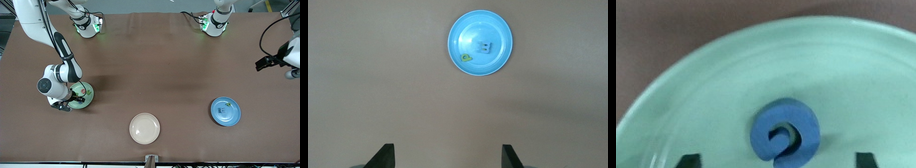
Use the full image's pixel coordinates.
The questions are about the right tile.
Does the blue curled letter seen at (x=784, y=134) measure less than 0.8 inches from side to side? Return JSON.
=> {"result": false}
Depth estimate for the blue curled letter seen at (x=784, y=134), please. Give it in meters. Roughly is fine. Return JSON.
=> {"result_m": 0.17}
